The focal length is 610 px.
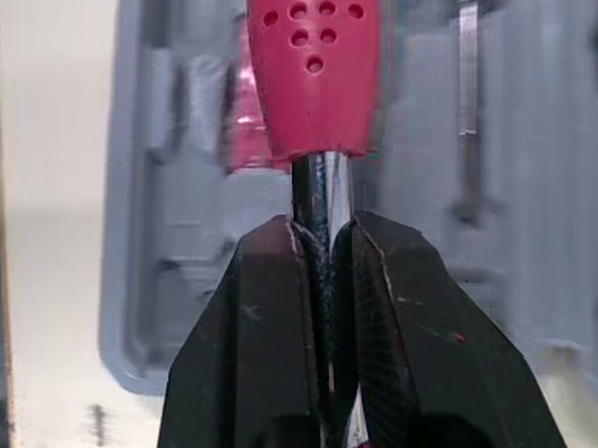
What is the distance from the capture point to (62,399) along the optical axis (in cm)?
19.8

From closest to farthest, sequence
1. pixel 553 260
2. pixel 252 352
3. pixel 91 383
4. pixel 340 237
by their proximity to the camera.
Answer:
pixel 252 352 → pixel 340 237 → pixel 553 260 → pixel 91 383

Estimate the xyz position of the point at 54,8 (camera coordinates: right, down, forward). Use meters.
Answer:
(-0.086, -0.076, 0.204)

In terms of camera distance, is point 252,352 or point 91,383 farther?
point 91,383

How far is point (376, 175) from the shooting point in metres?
0.172

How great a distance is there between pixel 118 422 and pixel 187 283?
53mm

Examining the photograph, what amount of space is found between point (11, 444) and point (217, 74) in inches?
5.53

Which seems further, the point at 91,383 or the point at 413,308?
the point at 91,383

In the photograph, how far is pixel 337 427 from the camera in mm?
89

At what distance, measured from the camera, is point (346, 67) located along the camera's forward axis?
99 mm

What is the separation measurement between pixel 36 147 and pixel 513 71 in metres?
0.155

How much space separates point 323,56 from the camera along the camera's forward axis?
0.322ft

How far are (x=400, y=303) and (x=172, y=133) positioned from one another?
5.04 inches

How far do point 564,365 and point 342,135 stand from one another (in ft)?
0.367

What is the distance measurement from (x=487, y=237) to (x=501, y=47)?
2.10 inches

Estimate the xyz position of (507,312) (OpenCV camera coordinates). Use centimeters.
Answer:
(5.4, 2.3, 16.1)

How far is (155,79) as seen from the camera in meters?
0.180

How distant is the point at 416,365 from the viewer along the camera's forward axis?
0.063 m

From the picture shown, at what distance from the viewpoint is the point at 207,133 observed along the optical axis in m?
0.179

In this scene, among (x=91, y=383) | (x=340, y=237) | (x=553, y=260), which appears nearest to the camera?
(x=340, y=237)

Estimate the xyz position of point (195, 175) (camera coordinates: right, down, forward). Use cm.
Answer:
(-3.1, -1.5, 18.1)

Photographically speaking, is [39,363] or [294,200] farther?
[39,363]

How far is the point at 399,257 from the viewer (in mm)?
78
